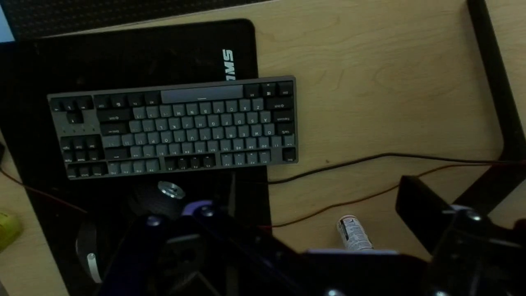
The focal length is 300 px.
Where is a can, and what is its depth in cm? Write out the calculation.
Position in the image: (353, 234)
Edges: (343, 240), (364, 229)
Size in pixels = √((364 - 343)² + (240 - 229)²) = 24 px
Physical size ≈ 3.9 cm
Depth = focal length × physical size / size in pixels = 300 × 3.9 / 24 = 48.8 cm
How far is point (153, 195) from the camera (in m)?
0.43
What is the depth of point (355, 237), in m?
0.48
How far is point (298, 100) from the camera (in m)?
0.47
